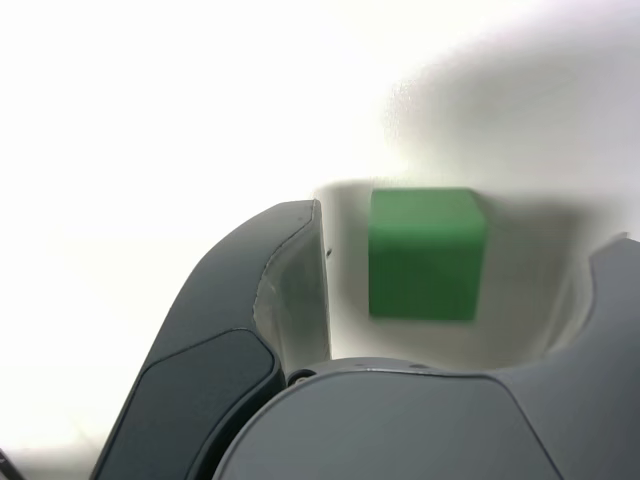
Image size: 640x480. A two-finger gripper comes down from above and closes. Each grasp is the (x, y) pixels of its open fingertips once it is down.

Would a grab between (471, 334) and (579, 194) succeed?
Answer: No

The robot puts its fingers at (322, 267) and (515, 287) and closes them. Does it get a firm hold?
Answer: Yes

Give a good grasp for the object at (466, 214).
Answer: [[346, 241], [495, 241]]

